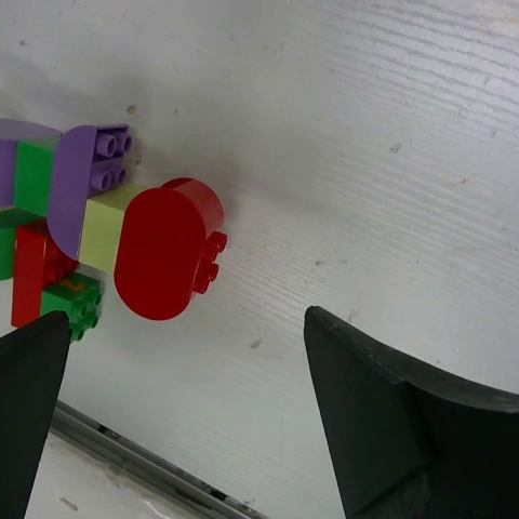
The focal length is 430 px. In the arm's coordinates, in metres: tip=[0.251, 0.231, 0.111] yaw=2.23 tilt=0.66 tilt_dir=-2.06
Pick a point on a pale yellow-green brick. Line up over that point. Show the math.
Pale yellow-green brick: pixel (104, 218)
Where the gripper would land: (240, 255)
Offset right in the picture ≈ -0.052 m
Offset up in the picture ≈ 0.026 m
Picture right, in the arm's axes = (cos(yaw), sin(yaw)) = (cos(2.23), sin(2.23)) = (-0.612, 0.790)
Picture up, in the arm's axes = (-sin(yaw), cos(yaw)) = (-0.790, -0.612)
Move = offset right * picture right + offset up * picture up = -0.052 * (-0.612, 0.790) + 0.026 * (-0.790, -0.612) = (0.011, -0.057) m
New position = tip + move = (0.251, 0.231) + (0.011, -0.057) = (0.262, 0.174) m
Length of the move = sqrt(0.011^2 + (-0.057)^2) = 0.058 m
Lined up before the move (within 0.02 m)? 0.058 >= 0.02, so no
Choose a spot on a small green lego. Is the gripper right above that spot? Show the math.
Small green lego: pixel (77, 294)
Where the gripper would land: (240, 255)
Offset right in the picture ≈ -0.089 m
Offset up in the picture ≈ -0.023 m
Picture right, in the arm's axes = (cos(yaw), sin(yaw)) = (cos(2.23), sin(2.23)) = (-0.612, 0.790)
Picture up, in the arm's axes = (-sin(yaw), cos(yaw)) = (-0.790, -0.612)
Move = offset right * picture right + offset up * picture up = -0.089 * (-0.612, 0.790) + (-0.023) * (-0.790, -0.612) = (0.073, -0.056) m
New position = tip + move = (0.251, 0.231) + (0.073, -0.056) = (0.324, 0.175) m
Length of the move = sqrt(0.073^2 + (-0.056)^2) = 0.092 m
Lined up (within 0.02 m)? 0.092 >= 0.02, so no
